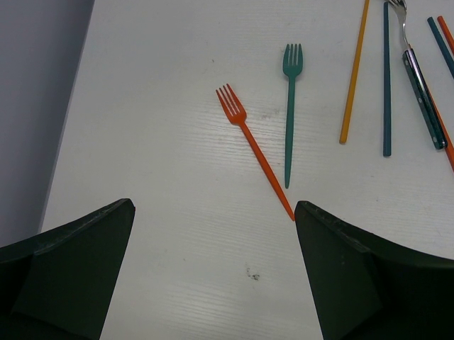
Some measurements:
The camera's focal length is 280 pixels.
Would lining up on the orange fork at pixel (258, 154) mean heading right? (yes/no)
Answer:
yes
How far in the gripper's pointing direction does the orange fork at pixel (258, 154) lie beyond the fingertips, in millimeters?
Answer:
139 mm
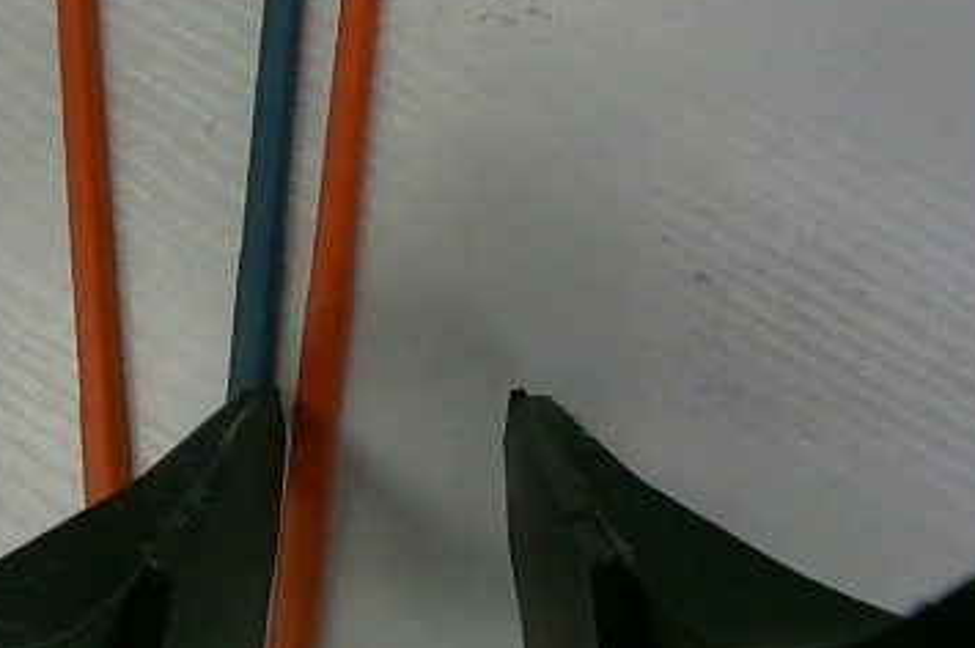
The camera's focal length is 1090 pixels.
Would lining up on the shorter orange chopstick at pixel (78, 133) mean heading right? (yes/no)
Answer:
no
How far in the gripper's pointing direction does the long orange chopstick at pixel (344, 105) lie beyond the fingertips, in millimeters?
Answer:
30 mm
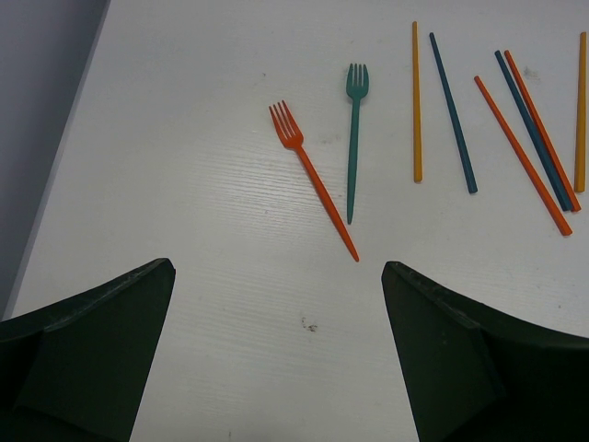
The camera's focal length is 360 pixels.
Would lining up on the orange fork mean heading right? (yes/no)
Answer:
yes
How far in the gripper's pointing direction does the orange fork lie beyond the fingertips, in millimeters?
Answer:
180 mm
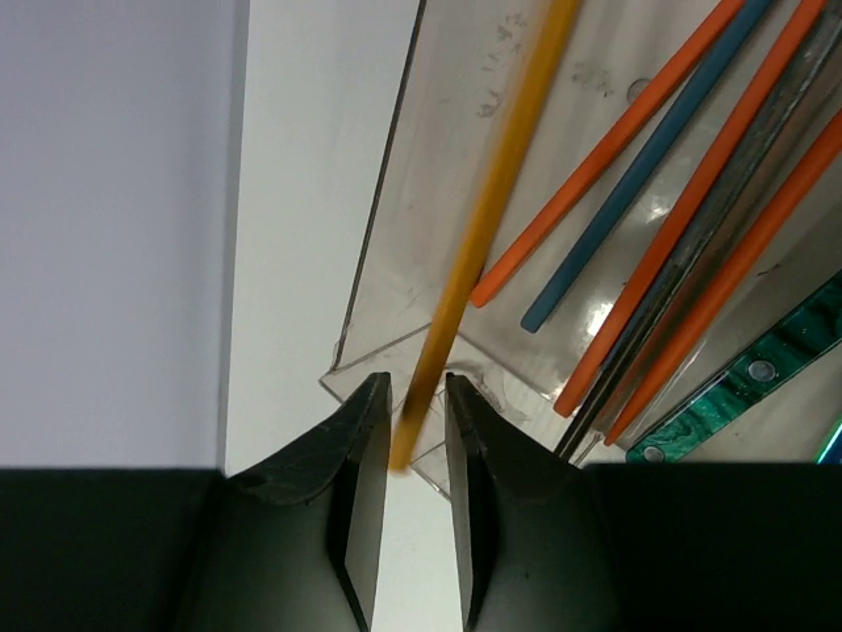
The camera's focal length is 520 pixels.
Would lining up on the teal utensil at pixel (757, 375) mean heading right? (yes/no)
Answer:
yes
How far in the gripper's pointing direction does the orange chopsticks at pixel (619, 132) lie beyond the fingertips, in millimeters?
Answer:
58 mm
